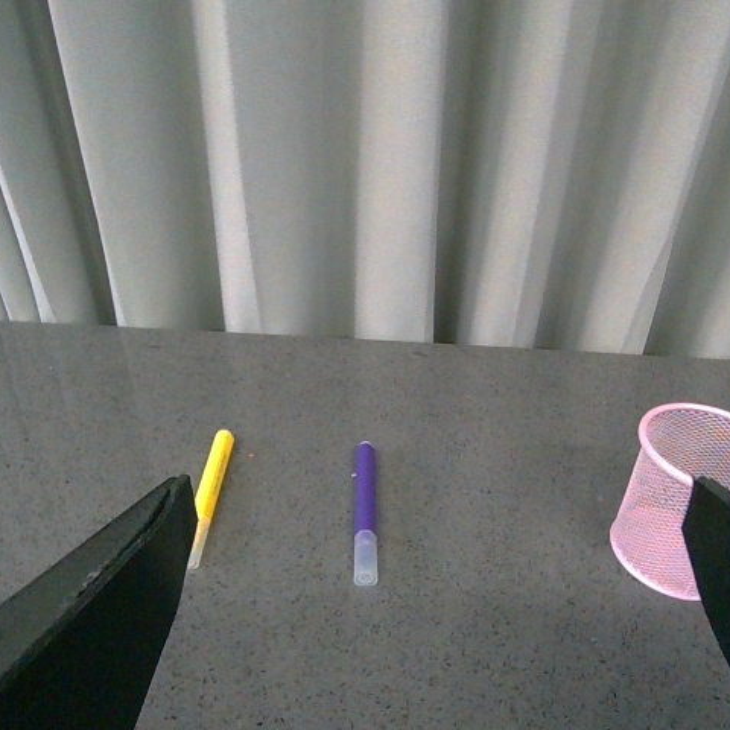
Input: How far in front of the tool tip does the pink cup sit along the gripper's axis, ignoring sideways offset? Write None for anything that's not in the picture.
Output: 8.0 inches
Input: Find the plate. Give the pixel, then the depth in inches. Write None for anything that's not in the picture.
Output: None
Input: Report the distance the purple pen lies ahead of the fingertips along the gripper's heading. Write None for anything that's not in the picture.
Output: 9.9 inches
